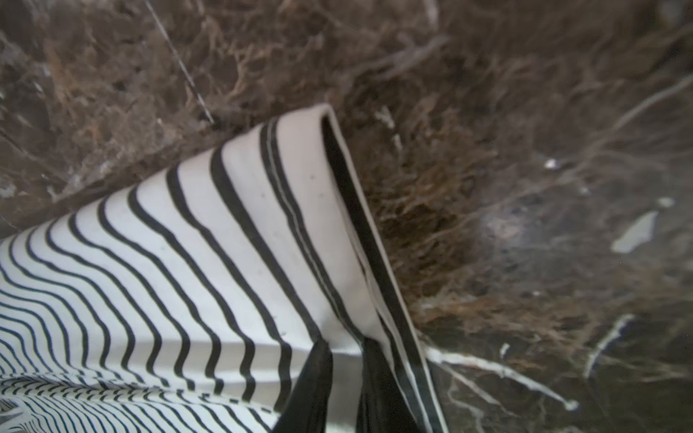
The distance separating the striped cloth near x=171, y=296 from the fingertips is 0.075 m.
